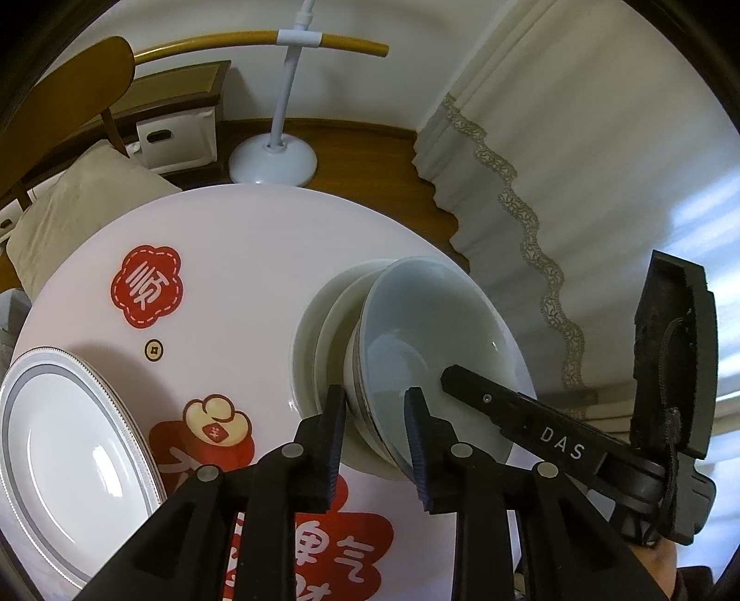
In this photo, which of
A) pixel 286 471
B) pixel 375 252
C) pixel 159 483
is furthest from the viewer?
pixel 375 252

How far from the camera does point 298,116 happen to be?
1.242m

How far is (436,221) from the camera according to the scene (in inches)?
55.95

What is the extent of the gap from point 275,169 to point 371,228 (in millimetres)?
1115

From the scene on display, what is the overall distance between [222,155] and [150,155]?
40.5cm

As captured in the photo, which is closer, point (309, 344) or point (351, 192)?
point (309, 344)

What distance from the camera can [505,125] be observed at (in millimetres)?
864

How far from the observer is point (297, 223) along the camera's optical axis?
26.0 centimetres

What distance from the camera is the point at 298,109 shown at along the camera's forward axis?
119.3 cm

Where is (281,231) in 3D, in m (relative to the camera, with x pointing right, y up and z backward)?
(-0.084, 0.082, -0.253)

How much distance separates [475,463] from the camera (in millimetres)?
72

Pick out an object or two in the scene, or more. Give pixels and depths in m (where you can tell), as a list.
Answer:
- low cabinet (175, 134): 0.747 m
- cushion (78, 208)
- silver-rimmed plate (64, 467)
- round white table (240, 259): 0.234 m
- pale blue-white bowl (430, 333): 0.177 m

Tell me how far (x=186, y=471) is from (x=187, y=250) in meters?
0.193

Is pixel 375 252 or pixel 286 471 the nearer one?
pixel 286 471

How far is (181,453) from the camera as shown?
176 mm

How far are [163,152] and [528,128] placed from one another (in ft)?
4.758

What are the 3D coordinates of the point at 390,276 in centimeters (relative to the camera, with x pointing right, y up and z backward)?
(1.0, 2.0, -14.0)

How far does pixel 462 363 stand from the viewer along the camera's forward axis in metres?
0.179
